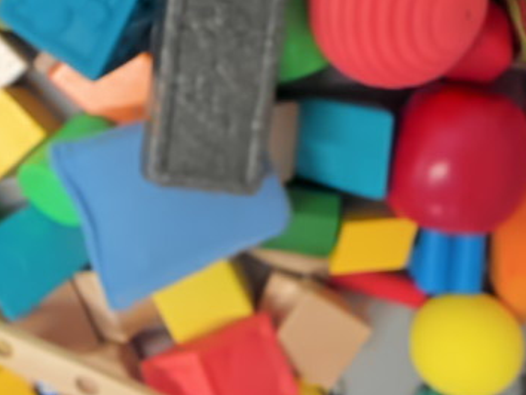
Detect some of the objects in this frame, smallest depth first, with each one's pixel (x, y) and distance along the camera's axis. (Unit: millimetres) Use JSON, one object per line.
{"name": "yellow ABC cube", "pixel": [372, 239], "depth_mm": 403}
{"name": "yellow ABC cube", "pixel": [207, 300], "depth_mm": 405}

